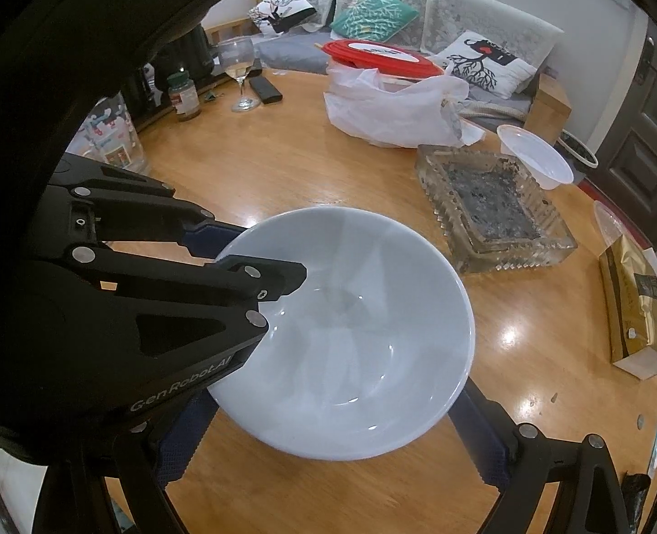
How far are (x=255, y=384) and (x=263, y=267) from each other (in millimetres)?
51

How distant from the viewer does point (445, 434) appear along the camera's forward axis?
0.525 feet

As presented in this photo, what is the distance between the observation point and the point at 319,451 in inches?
3.35

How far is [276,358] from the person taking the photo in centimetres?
13.3

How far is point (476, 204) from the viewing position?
0.902ft

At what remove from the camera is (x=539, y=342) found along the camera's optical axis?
0.195m

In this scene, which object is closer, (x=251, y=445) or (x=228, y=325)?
(x=228, y=325)

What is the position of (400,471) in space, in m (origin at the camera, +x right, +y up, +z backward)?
(0.049, -0.136, -0.148)

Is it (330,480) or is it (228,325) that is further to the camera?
(330,480)

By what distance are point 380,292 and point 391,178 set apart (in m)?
0.195

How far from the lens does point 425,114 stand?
258 millimetres

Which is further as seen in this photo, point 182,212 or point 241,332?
point 182,212

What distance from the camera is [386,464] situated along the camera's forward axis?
0.151m

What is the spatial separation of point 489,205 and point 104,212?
0.334 m

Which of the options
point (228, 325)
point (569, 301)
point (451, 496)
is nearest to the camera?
point (228, 325)

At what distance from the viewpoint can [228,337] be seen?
0.218 feet

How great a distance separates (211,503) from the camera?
0.427 feet

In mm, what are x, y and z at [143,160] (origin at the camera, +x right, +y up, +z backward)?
(-255, 154, -307)

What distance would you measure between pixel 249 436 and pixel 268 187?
243mm

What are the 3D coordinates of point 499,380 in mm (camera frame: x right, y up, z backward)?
(137, -87, -179)

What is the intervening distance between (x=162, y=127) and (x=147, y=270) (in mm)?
516

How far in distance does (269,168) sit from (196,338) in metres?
0.286

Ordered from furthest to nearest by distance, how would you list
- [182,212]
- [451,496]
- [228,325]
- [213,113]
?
[213,113] > [451,496] > [182,212] > [228,325]
